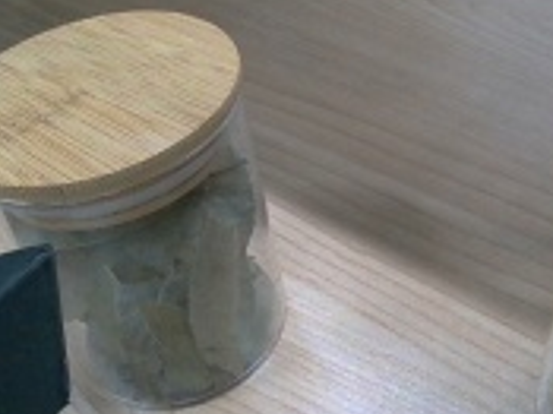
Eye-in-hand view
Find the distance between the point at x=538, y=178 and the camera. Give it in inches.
Roughly 9.2 inches.
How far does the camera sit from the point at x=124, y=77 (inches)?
It's roughly 6.1 inches from the lens.
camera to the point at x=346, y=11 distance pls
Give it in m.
Looks like 0.338 metres.
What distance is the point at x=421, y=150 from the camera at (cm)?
About 25.3 centimetres.
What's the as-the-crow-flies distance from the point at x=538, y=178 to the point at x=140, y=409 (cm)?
approx 15.0 centimetres
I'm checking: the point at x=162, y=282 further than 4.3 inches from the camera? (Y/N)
Y
